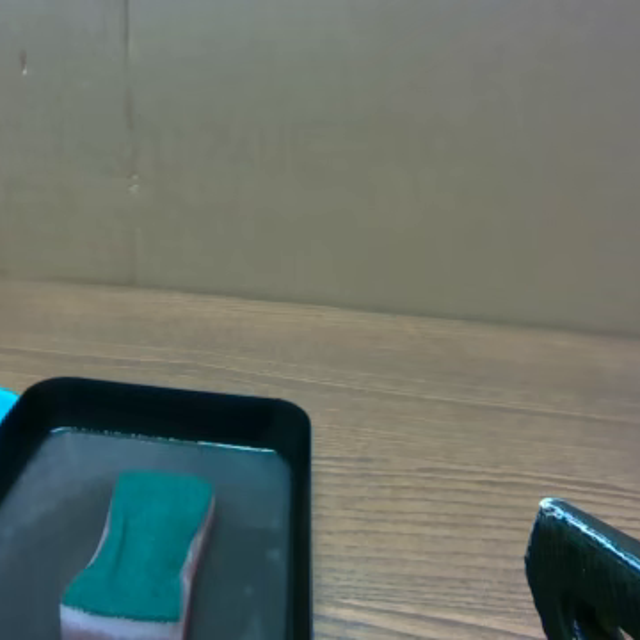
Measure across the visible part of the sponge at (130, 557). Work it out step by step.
Real span ≈ 4.8 cm
Edges: (96, 550), (193, 572)
Span in the image = √((193 − 96)² + (572 − 550)²) = 99 px
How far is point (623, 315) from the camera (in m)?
0.595
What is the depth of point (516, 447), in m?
0.423
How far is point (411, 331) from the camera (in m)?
0.585
